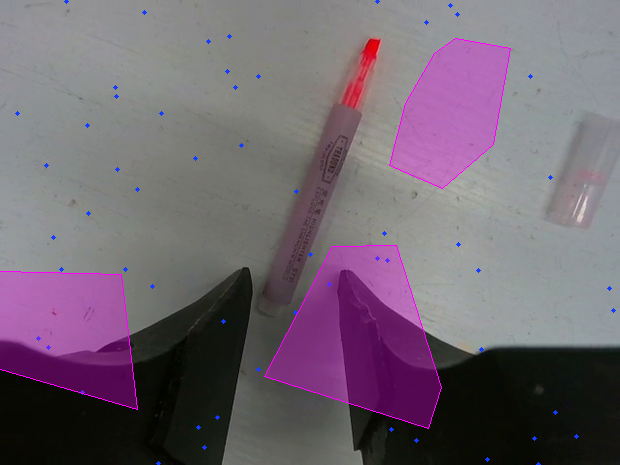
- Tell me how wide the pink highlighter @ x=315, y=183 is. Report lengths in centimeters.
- 1.1 cm.
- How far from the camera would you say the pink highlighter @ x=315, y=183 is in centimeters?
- 13.8 cm.
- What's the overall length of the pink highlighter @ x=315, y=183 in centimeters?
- 11.1 cm.
